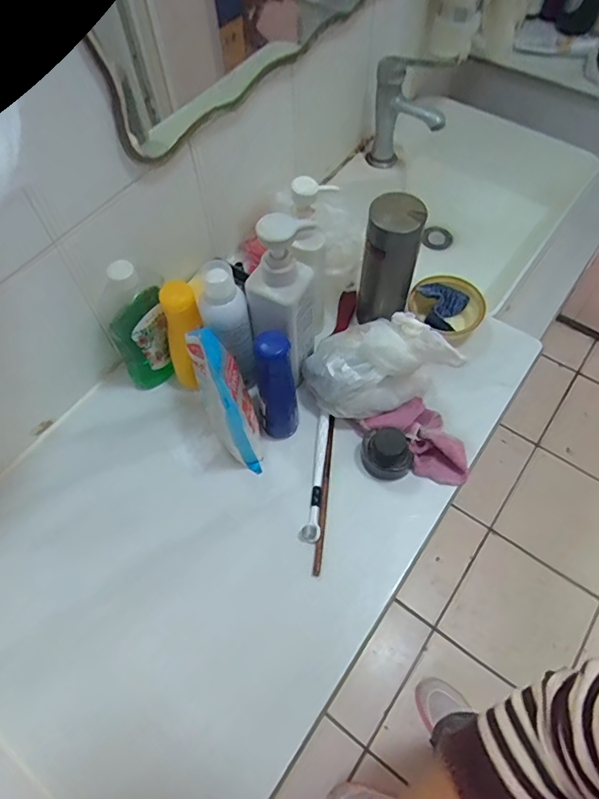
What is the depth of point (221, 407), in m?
0.550
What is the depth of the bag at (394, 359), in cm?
60.4
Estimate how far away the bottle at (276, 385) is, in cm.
58.9
